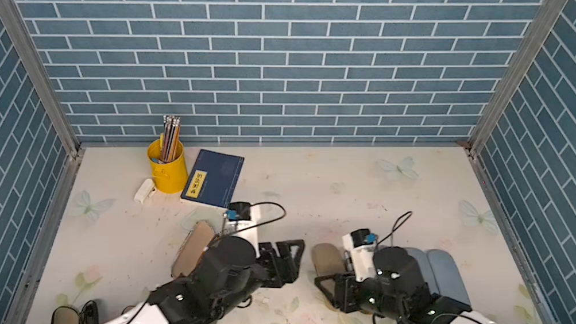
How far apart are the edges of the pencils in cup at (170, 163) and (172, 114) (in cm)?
12.5
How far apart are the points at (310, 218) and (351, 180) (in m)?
0.169
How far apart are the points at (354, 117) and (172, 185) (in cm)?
53.7
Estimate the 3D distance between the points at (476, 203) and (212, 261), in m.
0.846
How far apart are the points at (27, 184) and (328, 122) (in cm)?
80.3
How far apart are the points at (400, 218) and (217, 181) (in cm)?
59.2
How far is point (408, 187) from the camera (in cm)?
115.2
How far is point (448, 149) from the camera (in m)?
1.240
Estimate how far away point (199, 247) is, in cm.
100.1
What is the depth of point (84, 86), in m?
1.109
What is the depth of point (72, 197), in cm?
111.4
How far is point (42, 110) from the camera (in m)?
1.120
